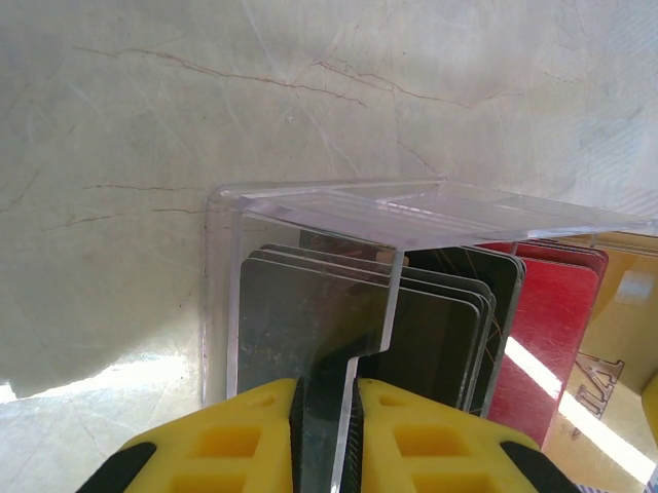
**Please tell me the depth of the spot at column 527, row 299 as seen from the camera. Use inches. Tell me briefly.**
The spot at column 527, row 299 lies at roughly 4.1 inches from the camera.

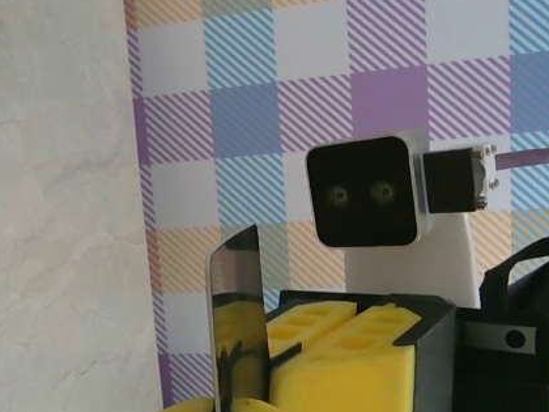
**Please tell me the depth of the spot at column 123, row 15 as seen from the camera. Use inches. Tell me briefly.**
The spot at column 123, row 15 lies at roughly 23.0 inches from the camera.

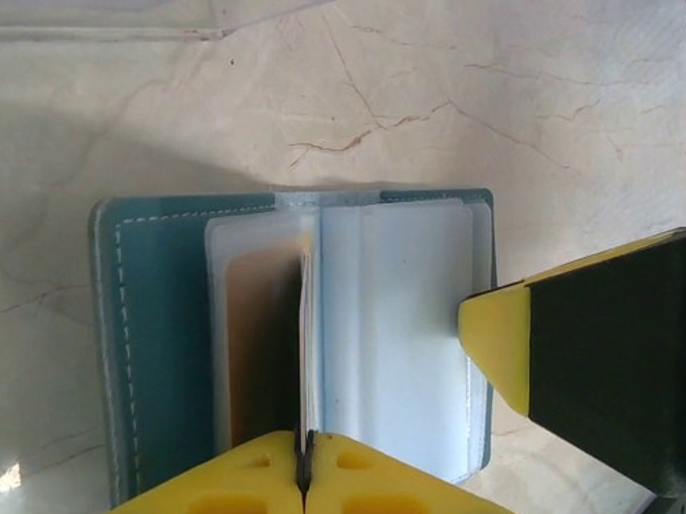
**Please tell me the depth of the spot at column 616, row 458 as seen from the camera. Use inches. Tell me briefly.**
The spot at column 616, row 458 lies at roughly 5.1 inches from the camera.

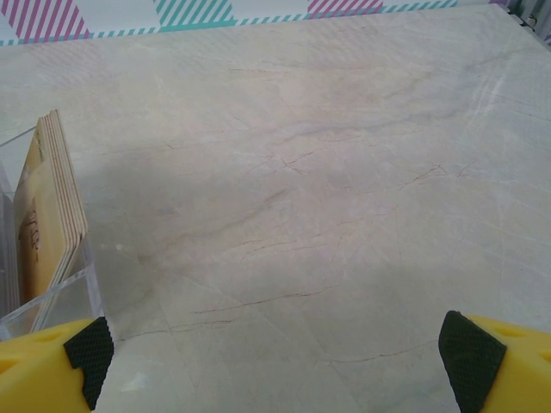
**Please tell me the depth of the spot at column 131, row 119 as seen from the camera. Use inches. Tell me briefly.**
The spot at column 131, row 119 lies at roughly 10.8 inches from the camera.

